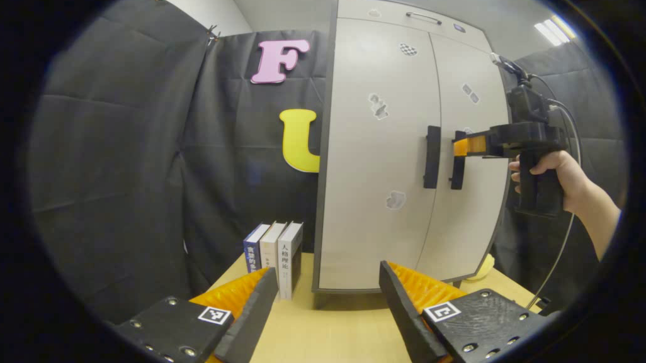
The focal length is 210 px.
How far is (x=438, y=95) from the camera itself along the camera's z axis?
383mm

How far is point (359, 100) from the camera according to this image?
1.289ft

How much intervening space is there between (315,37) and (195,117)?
0.805m

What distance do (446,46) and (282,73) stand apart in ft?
2.483

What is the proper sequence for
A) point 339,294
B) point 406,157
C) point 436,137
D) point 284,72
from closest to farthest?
point 436,137 < point 406,157 < point 339,294 < point 284,72

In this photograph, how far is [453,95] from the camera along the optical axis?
38.0cm

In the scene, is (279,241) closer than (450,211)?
No

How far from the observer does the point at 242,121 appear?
0.839 m

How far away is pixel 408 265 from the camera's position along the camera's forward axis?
46.2 centimetres

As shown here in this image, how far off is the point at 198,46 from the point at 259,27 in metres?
1.525

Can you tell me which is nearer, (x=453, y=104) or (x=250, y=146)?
(x=453, y=104)

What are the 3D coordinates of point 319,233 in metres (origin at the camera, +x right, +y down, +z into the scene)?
(-0.008, 0.135, 0.447)

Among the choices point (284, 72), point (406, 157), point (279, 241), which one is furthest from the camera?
point (284, 72)

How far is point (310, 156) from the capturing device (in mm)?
866

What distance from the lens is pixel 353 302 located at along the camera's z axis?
0.557 metres

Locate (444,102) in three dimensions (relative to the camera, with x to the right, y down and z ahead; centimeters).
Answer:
(29.3, -21.2, 38.5)

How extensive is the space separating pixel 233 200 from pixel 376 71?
0.840m

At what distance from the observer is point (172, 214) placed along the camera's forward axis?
27.26 inches

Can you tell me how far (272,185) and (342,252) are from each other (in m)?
0.537

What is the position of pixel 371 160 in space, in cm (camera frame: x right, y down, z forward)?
(10.4, -5.1, 41.5)

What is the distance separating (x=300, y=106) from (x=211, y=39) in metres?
0.798

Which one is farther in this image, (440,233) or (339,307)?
(339,307)

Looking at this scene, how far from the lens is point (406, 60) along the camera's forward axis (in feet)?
1.215
